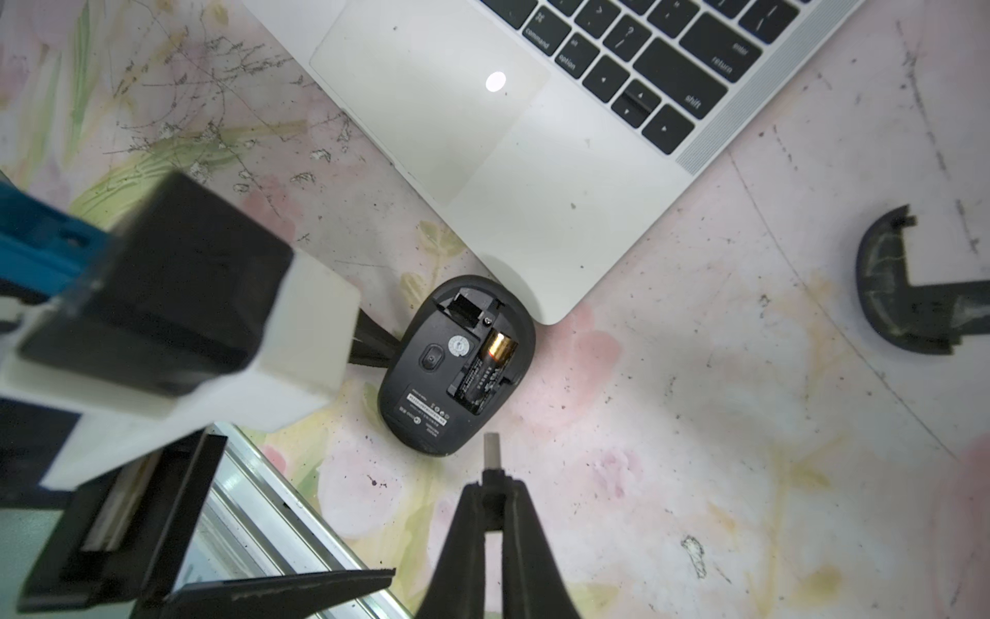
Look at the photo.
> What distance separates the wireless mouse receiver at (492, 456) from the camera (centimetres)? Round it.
10
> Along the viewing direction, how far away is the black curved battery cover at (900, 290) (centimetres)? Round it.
14
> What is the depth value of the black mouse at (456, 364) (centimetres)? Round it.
17
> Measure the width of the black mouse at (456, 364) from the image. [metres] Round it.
0.06
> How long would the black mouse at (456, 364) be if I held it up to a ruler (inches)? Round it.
4
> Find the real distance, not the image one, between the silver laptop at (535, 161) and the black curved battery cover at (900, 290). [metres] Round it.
0.16
